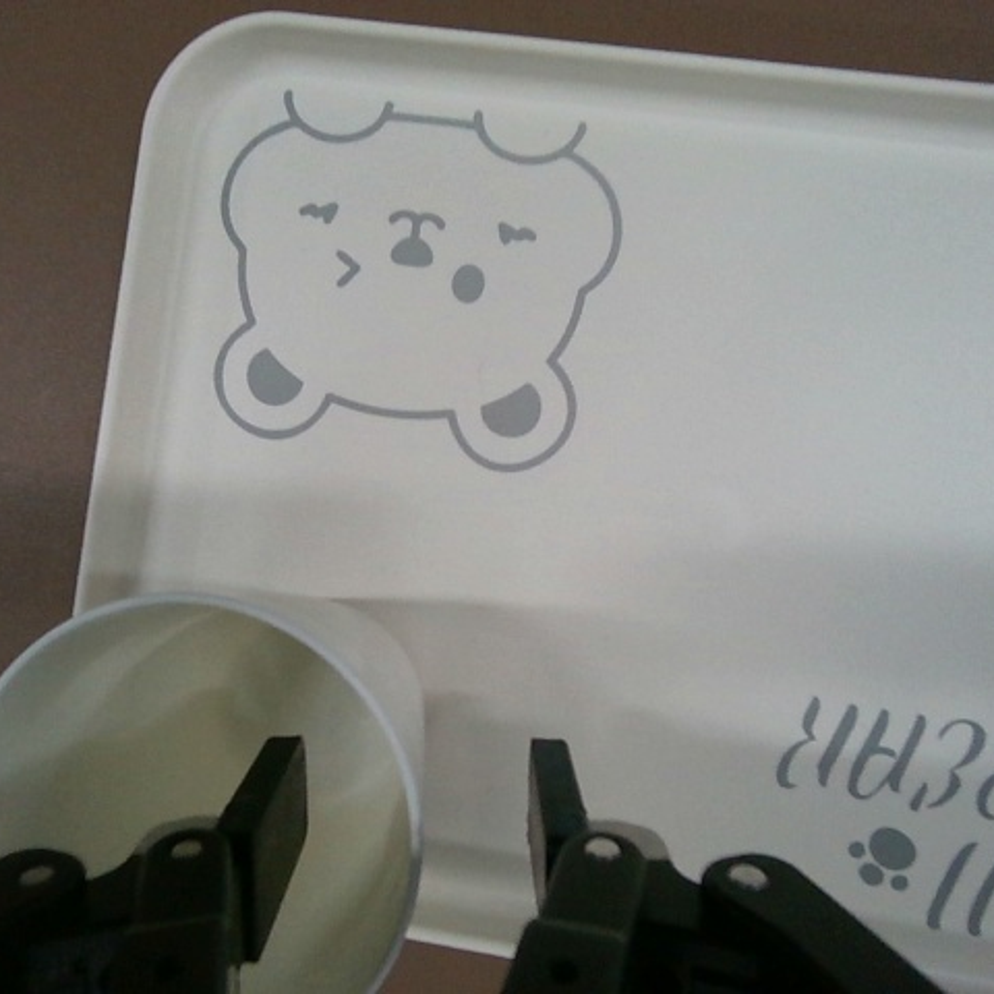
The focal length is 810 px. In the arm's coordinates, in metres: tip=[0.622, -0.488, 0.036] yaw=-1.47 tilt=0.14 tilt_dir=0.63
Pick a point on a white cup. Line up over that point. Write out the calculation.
White cup: at (106, 756)
Spot straight below the gripper: (413, 809)
Offset right in the image ≈ -0.061 m
Offset up in the image ≈ 0.012 m
Image right, in the arm's axes = (cos(yaw), sin(yaw)) = (cos(-1.47), sin(-1.47)) = (0.101, -0.995)
Image up, in the arm's axes = (-sin(yaw), cos(yaw)) = (0.995, 0.101)
Move = offset right · image right + offset up · image up = -0.061 · (0.101, -0.995) + 0.012 · (0.995, 0.101) = (0.006, 0.062) m
New position = tip + move = (0.622, -0.488) + (0.006, 0.062) = (0.628, -0.426) m
Length of the move = √(0.006² + 0.062²) = 0.062 m
Lined up before the move (within 0.02 m)? 0.062 ≥ 0.02, so no
